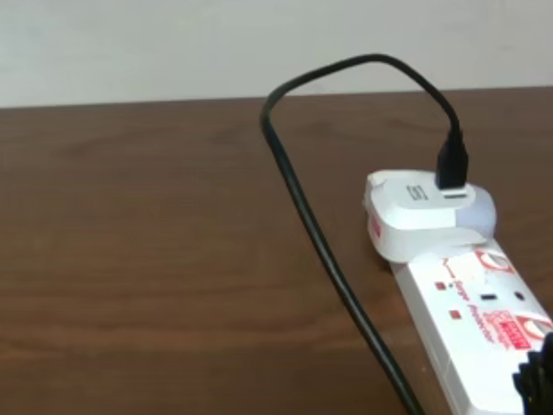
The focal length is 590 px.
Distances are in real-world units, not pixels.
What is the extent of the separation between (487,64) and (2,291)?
1.694 ft

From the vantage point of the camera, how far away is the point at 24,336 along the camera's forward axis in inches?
12.73

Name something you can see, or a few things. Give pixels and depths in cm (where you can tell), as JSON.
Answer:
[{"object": "black cable", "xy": [346, 278]}, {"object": "white adapter", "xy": [427, 206], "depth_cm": 35.0}]

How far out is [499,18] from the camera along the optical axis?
59.9cm

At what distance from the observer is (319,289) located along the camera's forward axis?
360 mm

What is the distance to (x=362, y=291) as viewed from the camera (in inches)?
14.13

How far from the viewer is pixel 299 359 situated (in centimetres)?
31.3

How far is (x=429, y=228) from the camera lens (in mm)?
346

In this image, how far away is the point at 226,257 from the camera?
385mm

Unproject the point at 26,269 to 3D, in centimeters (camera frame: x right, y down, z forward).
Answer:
(-16.5, 4.1, 37.3)

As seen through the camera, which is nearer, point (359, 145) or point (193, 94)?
point (359, 145)

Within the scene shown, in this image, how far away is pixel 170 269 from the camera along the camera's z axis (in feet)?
1.23

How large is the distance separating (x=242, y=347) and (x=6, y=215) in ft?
0.73

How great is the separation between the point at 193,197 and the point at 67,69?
0.24 m

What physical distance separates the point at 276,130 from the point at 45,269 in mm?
251

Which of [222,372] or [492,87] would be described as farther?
[492,87]

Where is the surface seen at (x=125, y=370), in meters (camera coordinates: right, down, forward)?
(-0.080, 0.086, 0.305)

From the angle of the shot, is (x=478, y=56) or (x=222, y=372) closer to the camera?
(x=222, y=372)
